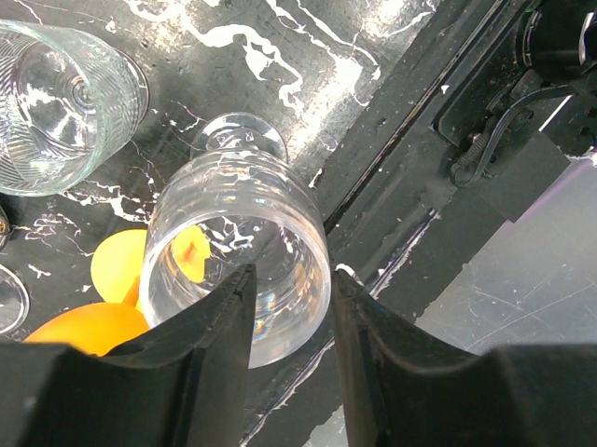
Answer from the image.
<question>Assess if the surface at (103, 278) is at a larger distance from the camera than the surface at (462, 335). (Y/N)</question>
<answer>N</answer>
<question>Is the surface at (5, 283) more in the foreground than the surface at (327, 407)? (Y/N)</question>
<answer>Y</answer>
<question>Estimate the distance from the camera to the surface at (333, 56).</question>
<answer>It's 10.6 inches away.</answer>
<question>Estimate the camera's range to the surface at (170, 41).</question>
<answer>10.0 inches, roughly.</answer>
